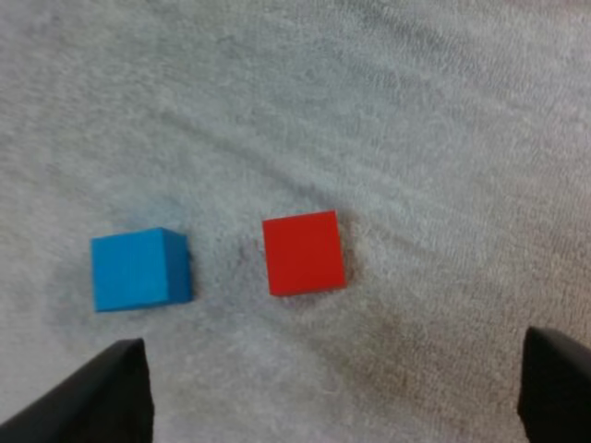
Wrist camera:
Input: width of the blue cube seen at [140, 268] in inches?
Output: Around 2.0 inches, I'd say.
